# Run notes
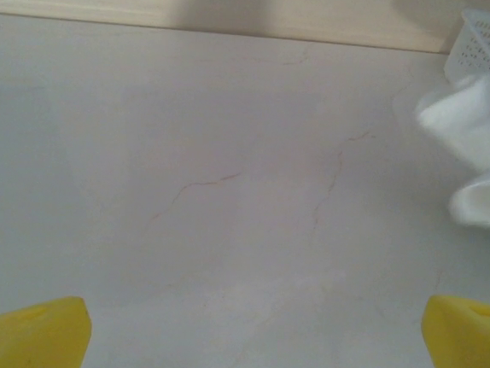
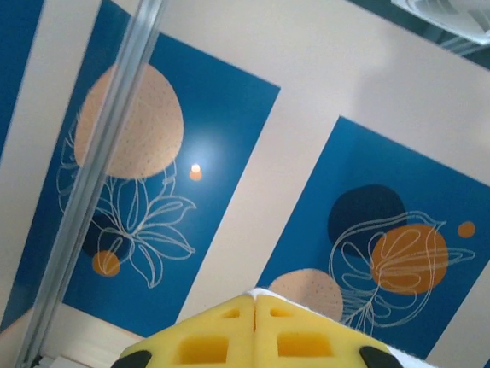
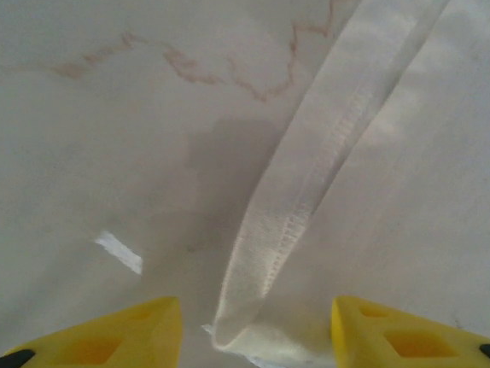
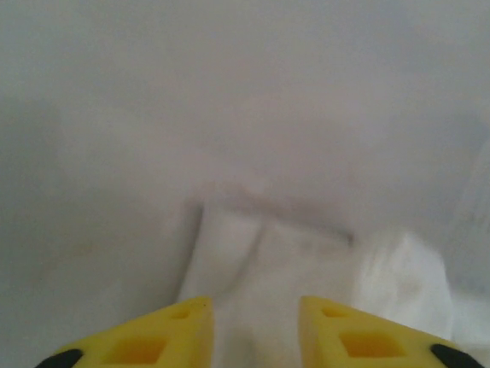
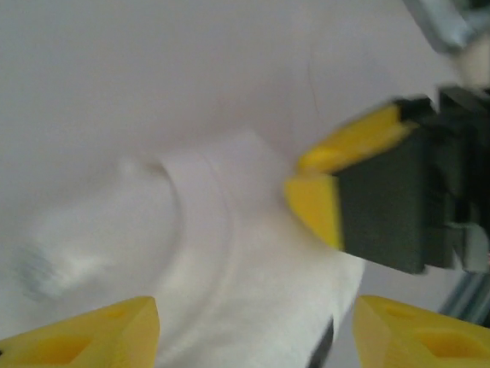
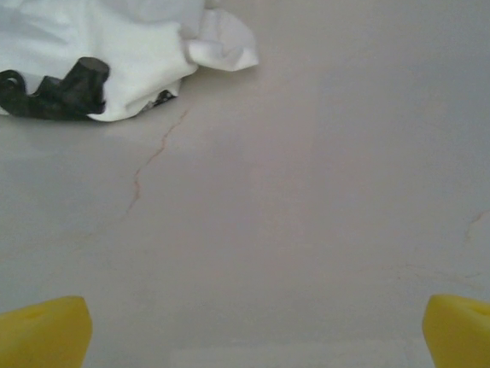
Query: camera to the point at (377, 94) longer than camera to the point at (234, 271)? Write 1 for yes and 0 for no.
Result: 1
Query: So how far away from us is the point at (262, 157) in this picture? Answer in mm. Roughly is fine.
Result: 208mm
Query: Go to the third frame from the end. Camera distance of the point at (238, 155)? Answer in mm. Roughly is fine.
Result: 135mm
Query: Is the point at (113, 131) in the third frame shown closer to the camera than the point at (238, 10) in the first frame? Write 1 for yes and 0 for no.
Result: 1
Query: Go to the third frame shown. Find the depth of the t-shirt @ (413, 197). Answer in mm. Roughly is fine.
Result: 110mm
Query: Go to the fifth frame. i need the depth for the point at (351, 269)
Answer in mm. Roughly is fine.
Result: 190mm
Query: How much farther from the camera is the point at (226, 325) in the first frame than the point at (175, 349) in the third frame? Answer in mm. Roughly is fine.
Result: 215mm
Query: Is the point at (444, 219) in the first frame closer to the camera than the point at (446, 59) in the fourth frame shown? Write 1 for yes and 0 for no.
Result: 0
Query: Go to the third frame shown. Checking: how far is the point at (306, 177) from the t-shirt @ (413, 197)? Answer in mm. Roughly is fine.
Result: 36mm
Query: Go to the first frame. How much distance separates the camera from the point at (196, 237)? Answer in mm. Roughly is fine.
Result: 345mm
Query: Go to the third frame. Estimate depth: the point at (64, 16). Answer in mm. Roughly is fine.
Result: 101mm
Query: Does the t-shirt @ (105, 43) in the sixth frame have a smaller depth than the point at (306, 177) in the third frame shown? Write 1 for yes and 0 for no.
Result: 0
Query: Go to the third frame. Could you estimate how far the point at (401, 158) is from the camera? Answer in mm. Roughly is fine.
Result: 108mm
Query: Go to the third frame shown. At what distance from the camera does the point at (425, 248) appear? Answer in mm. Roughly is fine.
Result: 111mm
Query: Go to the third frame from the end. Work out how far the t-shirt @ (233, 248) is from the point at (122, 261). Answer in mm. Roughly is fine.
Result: 45mm
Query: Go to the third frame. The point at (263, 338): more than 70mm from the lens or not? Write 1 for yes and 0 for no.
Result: 1
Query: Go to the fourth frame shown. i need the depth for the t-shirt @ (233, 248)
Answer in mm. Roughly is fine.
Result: 139mm
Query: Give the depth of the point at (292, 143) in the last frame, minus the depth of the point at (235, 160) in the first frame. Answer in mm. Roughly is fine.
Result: -200mm
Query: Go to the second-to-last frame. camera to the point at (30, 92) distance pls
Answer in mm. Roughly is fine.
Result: 218mm
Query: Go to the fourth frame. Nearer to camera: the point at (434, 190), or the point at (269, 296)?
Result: the point at (269, 296)
